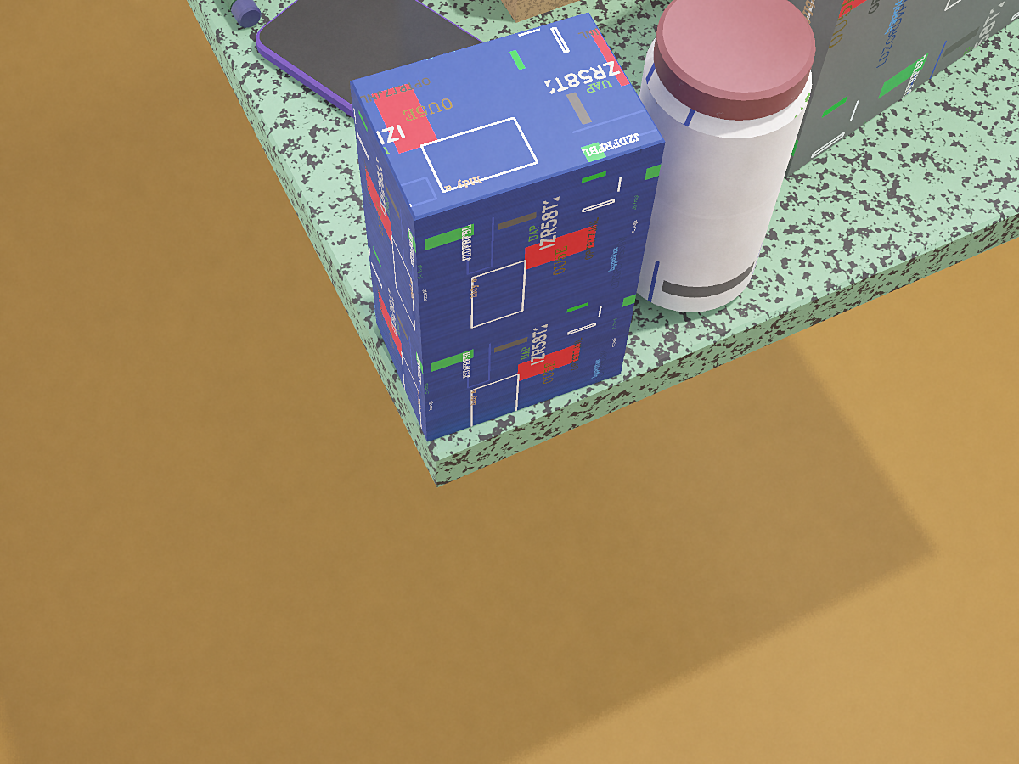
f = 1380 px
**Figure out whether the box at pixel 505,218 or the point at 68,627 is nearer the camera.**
the box at pixel 505,218

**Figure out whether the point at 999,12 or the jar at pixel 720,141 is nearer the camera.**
the jar at pixel 720,141

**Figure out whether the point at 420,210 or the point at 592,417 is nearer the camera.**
the point at 420,210

